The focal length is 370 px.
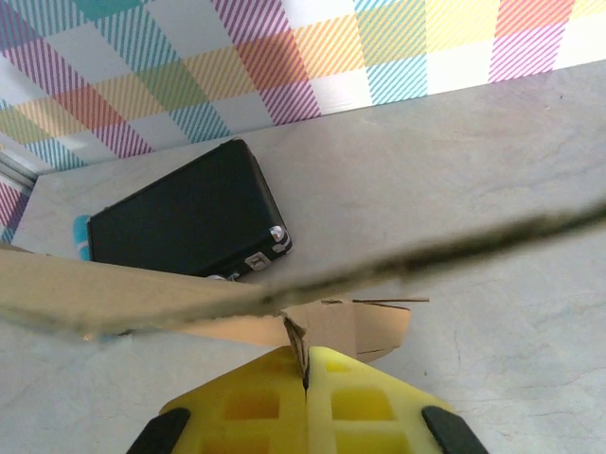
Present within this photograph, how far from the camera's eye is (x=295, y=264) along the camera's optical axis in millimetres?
532

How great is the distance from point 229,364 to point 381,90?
18.47 inches

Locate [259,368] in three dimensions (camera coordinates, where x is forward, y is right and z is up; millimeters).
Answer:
(79, -8, -30)

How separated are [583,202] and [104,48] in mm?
681

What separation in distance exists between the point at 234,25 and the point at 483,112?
37.8 centimetres

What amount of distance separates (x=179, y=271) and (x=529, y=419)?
0.440m

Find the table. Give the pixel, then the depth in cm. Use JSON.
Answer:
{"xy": [473, 170], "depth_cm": 51.1}

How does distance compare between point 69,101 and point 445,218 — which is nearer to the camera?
point 445,218

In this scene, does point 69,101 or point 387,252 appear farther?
point 69,101

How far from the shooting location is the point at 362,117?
2.013 feet

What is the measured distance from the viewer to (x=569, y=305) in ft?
1.334

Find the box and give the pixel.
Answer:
(114, 298)

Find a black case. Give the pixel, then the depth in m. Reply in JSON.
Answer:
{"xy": [180, 222], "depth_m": 0.545}

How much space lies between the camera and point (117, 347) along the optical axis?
56.0 cm

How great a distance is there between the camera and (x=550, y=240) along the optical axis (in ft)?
1.450

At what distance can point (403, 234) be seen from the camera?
0.502 m

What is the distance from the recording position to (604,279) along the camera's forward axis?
0.407m

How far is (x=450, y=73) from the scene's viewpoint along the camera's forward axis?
1.821ft

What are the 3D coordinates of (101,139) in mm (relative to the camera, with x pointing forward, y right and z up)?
(725, -386, 175)
